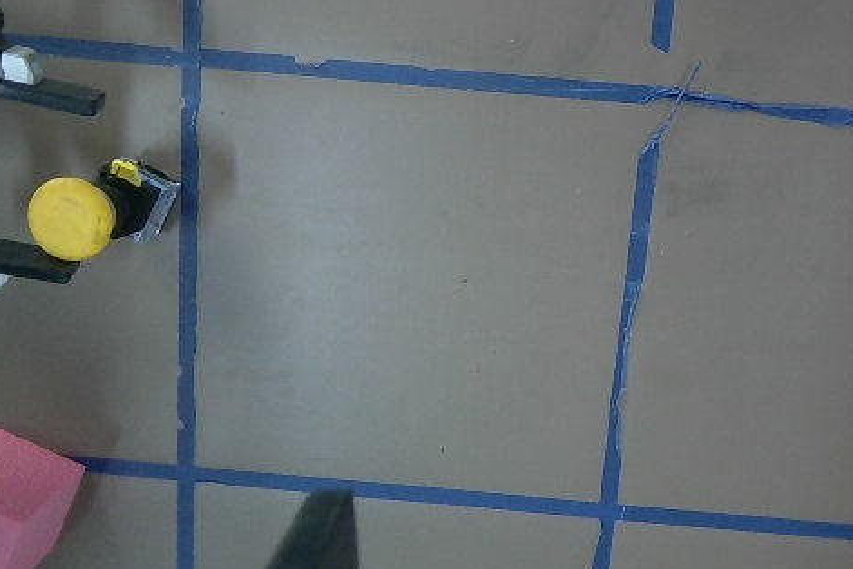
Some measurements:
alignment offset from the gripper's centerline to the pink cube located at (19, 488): left by 294 mm, down by 124 mm
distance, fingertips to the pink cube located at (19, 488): 419 mm
